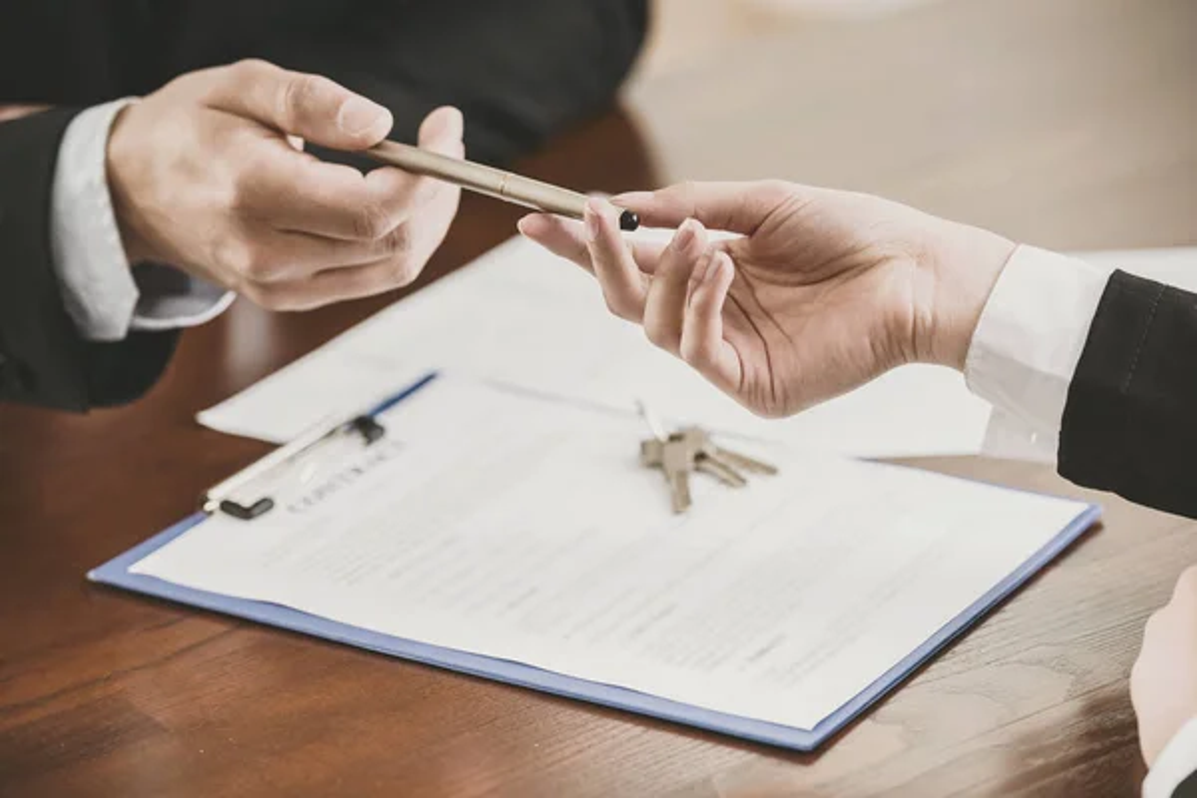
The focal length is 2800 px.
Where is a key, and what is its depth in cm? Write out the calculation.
Location: (725, 453)
Opposite edges: (681, 433), (775, 473)
Apparent size = sqrt((775 - 681)^2 + (473 - 433)^2) = 102 px
Physical size: about 4.0 cm
Depth = focal length * physical size / apparent size = 2800 * 4.0 / 102 = 109.8 cm
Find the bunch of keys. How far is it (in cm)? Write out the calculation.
Location: (693, 459)
Opposite edges: (641, 445), (775, 473)
Apparent size = sqrt((775 - 641)^2 + (473 - 445)^2) = 137 px
Physical size: about 5.4 cm
Depth = focal length * physical size / apparent size = 2800 * 5.4 / 137 = 110.4 cm
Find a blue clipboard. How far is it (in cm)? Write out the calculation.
Location: (559, 679)
Opposite edges: (88, 575), (1070, 543)
Apparent size = sqrt((1070 - 88)^2 + (575 - 543)^2) = 983 px
Physical size: about 34.3 cm
Depth = focal length * physical size / apparent size = 2800 * 34.3 / 983 = 97.7 cm
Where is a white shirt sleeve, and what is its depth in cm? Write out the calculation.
Location: (102, 248)
Opposite edges: (62, 138), (148, 328)
Apparent size = sqrt((148 - 62)^2 + (328 - 138)^2) = 209 px
Physical size: about 8.9 cm
Depth = focal length * physical size / apparent size = 2800 * 8.9 / 209 = 119.2 cm
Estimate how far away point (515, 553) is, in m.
1.05
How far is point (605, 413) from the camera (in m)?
1.16
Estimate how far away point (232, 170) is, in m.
1.11
